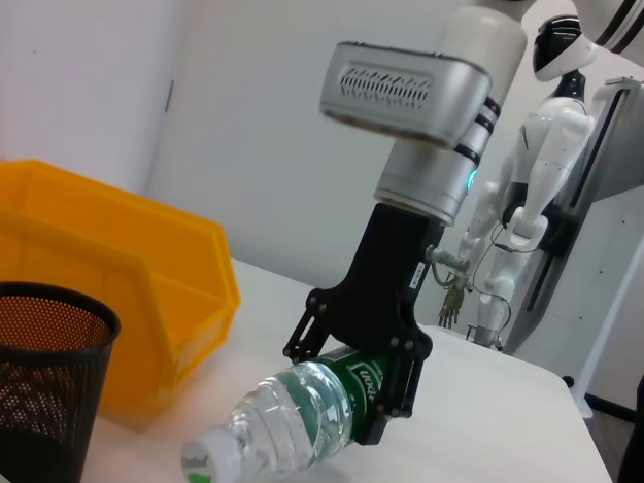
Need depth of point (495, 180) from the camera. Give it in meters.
Close to 2.549m.

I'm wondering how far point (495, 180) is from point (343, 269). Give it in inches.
I get 71.9in.

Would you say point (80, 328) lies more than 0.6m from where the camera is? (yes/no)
No

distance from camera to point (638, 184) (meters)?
Somewhere near 1.952m.

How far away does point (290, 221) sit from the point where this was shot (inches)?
Maybe 34.2in.

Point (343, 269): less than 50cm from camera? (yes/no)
No

